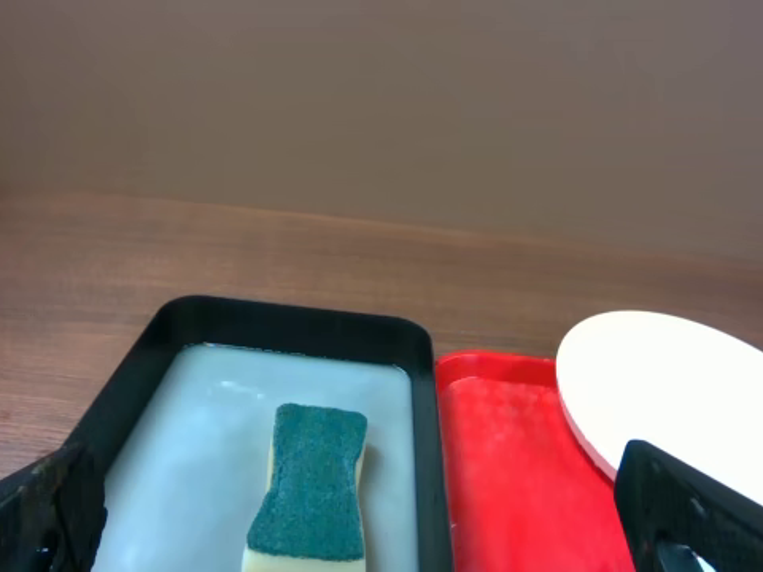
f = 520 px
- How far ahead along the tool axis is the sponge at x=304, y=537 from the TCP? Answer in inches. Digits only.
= 3.4
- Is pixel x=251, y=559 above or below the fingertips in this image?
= below
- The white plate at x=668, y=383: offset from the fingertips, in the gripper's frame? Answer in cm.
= 22.6 to the right / 15.7 down / 23.7 forward
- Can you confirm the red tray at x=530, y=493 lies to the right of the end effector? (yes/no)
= yes
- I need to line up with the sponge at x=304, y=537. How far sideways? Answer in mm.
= 25 to the left
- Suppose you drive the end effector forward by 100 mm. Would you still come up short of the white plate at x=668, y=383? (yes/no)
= yes
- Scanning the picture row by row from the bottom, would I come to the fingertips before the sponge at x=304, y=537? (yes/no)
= no
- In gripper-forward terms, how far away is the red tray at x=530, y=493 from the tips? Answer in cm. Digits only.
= 14.5
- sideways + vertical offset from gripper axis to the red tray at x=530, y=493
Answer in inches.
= 3.9 to the right / 6.5 down
